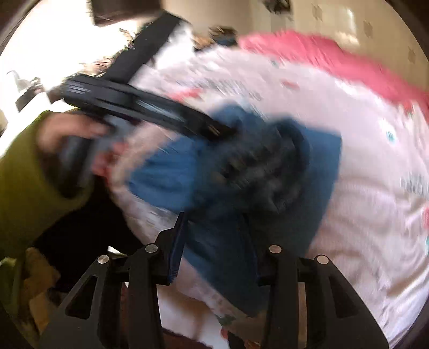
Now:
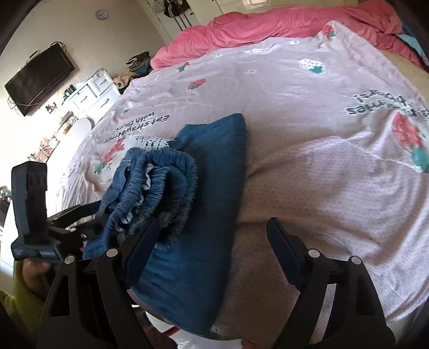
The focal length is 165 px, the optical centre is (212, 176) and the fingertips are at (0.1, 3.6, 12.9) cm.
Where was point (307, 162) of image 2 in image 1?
[371, 201]
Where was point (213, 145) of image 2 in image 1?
[315, 149]
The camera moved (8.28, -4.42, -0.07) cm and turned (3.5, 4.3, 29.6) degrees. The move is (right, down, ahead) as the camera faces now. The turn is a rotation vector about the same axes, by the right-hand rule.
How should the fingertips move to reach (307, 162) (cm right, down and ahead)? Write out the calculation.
Same point in image 1: (371, 201)
Lens distortion: too large to triangulate
Depth ≈ 14.4 cm
Right of the camera ≈ 9.4 cm
Down from the camera ≈ -1.5 cm
From the fingertips = (right, down, depth) − fingertips = (9.4, -1.5, 14.4) − (0.1, 3.6, 12.9) = (9.3, -5.1, 1.5) cm
Between the fingers? no
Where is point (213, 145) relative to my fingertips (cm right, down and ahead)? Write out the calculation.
Same point in image 1: (315, 149)
Lens distortion: too large to triangulate
Depth ≈ 18.2 cm
Right of the camera ≈ 0.0 cm
Down from the camera ≈ -3.6 cm
From the fingertips = (right, down, depth) − fingertips = (0.0, -3.6, 18.2) − (0.1, 3.6, 12.9) = (-0.1, -7.2, 5.3) cm
Between the fingers? no
